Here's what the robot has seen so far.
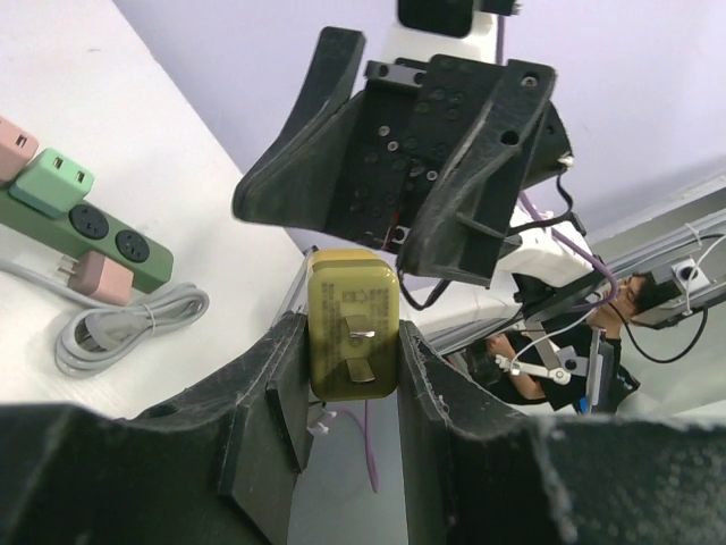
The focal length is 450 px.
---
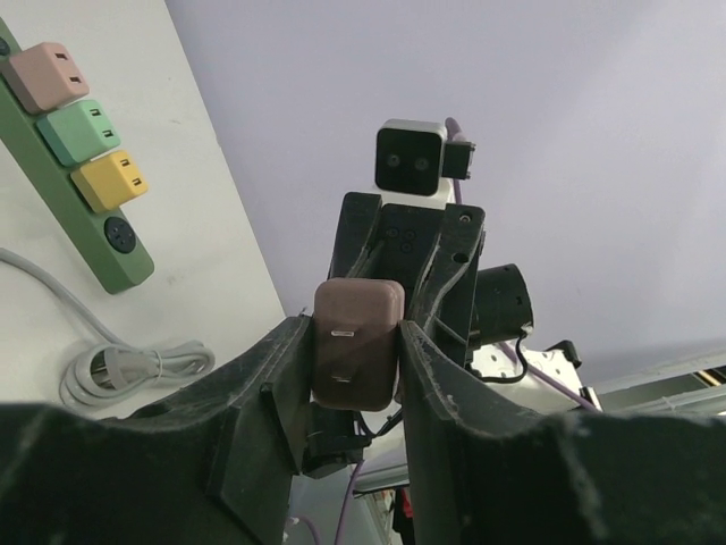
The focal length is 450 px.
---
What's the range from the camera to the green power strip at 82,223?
I'd estimate 15.1 in.
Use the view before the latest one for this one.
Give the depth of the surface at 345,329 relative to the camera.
Maybe 5.0 in.
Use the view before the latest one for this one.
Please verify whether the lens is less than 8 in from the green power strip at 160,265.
no
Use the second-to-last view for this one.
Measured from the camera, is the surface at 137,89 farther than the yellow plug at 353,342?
yes
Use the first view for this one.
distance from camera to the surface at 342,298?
4.9 in from the camera.
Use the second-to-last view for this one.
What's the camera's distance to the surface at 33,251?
It's about 14.8 in away.
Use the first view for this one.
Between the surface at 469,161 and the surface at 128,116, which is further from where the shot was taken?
The surface at 128,116 is further away.
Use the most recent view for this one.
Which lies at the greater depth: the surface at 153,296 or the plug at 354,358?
My answer is the surface at 153,296.
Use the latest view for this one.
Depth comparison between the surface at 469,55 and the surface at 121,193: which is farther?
The farther one is the surface at 469,55.
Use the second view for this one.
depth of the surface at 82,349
Looks like 14.5 in.
